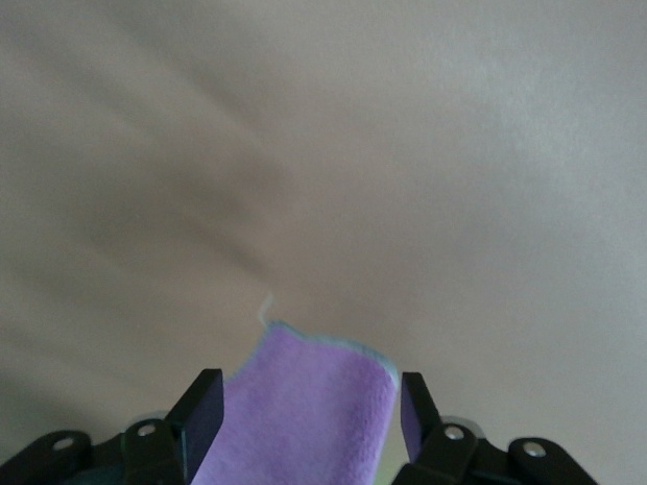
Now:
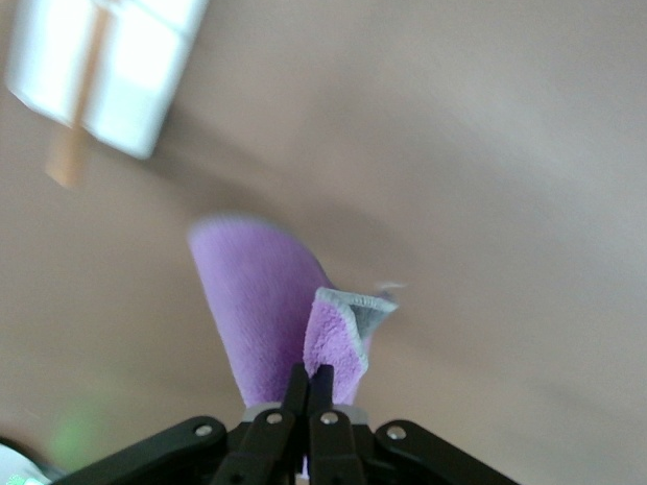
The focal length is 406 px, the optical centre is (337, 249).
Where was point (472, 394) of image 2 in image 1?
[375, 332]
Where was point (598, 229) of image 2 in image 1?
[604, 96]
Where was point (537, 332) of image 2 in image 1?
[480, 256]
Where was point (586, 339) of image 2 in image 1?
[546, 284]
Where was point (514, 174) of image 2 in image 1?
out of view
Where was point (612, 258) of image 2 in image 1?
[612, 155]
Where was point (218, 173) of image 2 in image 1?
out of view
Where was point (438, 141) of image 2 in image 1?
out of view
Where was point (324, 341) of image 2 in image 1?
moved
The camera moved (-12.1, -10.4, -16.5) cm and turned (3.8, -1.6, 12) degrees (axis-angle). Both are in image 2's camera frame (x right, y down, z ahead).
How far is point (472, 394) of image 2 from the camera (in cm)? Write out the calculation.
Same point in image 1: (375, 332)
Lens distortion: small
Without the rotation = (375, 332) rotated by (-3.8, 1.6, -12) degrees = (407, 349)
Shift in x = 407 - 472 = -65 px
Pixels from centre = 407 - 337 = 70 px
Depth = (focal length × move right - pixels from centre × move ahead) / shift = (406 × (-12.1) - 70 × (-16.5)) / (-65) = (-4912.6 - (-1155)) / (-65) = -3757.6 / (-65) = 57.8 cm
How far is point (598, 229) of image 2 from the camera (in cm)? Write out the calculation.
Same point in image 1: (604, 96)
Lens distortion: small
Without the rotation = (604, 96) rotated by (-3.8, 1.6, -12) degrees = (578, 71)
Shift in y = 71 - 229 = -158 px
Pixels from centre = 71 - 249 = -178 px
Depth = (focal length × move down - pixels from centre × move ahead) / shift = (406 × (-10.4) - (-178) × (-16.5)) / (-158) = (-4222.4 - 2937) / (-158) = -7159.4 / (-158) = 45.3 cm
